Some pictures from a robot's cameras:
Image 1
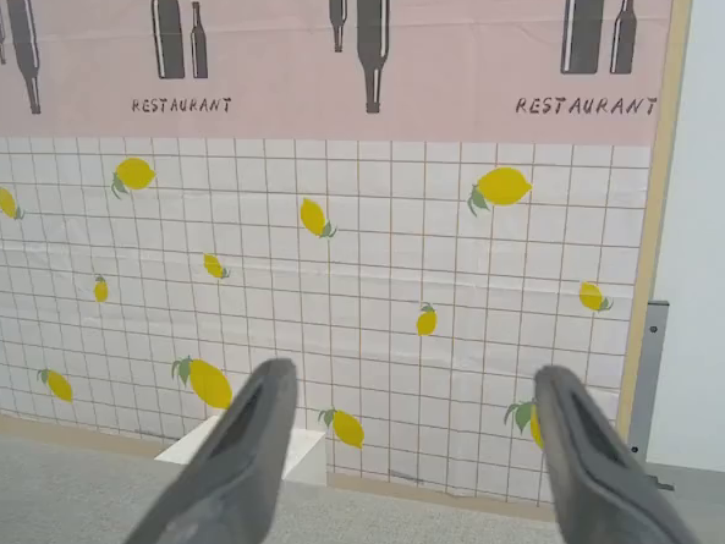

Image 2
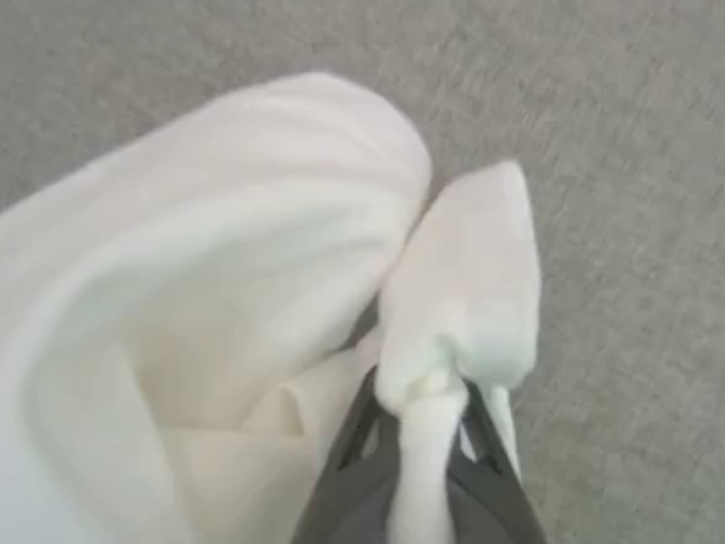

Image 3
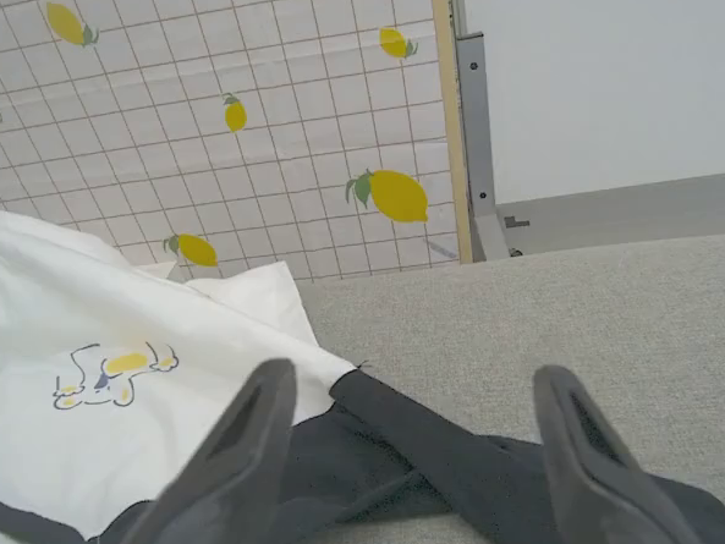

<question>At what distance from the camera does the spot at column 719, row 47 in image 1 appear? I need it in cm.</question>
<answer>85 centimetres</answer>
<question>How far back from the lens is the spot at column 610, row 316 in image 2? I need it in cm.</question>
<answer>12 centimetres</answer>
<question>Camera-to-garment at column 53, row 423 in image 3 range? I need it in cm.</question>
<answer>33 centimetres</answer>
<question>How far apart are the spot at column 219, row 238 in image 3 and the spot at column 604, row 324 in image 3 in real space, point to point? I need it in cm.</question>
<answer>73 centimetres</answer>
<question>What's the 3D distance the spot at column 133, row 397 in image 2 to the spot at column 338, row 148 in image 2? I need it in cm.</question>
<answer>6 centimetres</answer>
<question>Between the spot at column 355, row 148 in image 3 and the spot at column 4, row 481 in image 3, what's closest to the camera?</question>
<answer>the spot at column 4, row 481 in image 3</answer>
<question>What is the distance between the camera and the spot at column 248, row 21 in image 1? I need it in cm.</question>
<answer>89 centimetres</answer>
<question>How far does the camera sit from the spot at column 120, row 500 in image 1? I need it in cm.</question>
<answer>43 centimetres</answer>
